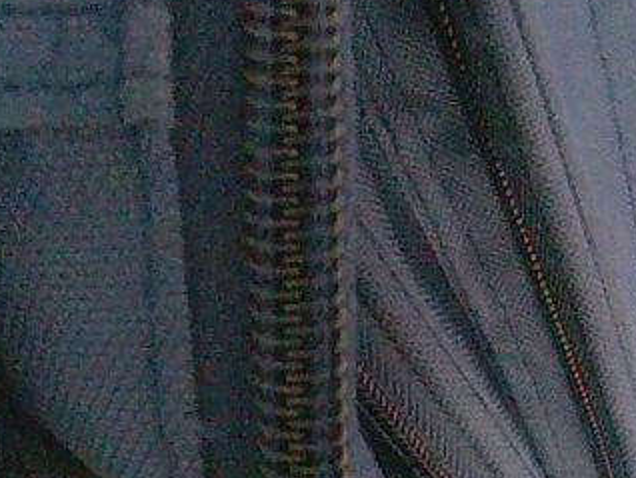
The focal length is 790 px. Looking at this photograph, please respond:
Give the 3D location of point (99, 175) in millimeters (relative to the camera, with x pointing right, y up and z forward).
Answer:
(-20, 6, 74)

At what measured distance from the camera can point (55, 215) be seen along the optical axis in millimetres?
75

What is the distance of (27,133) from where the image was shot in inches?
2.91

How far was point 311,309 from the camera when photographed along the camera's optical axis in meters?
0.063

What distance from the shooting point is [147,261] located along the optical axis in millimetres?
73

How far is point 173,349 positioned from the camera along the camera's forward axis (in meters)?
0.073

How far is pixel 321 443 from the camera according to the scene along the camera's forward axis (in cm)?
6.3

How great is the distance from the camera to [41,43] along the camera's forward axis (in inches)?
2.87

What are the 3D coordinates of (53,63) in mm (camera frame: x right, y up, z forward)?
(-24, 16, 73)

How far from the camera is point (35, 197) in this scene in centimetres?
7.5

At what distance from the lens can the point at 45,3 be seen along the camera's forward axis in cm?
7.3
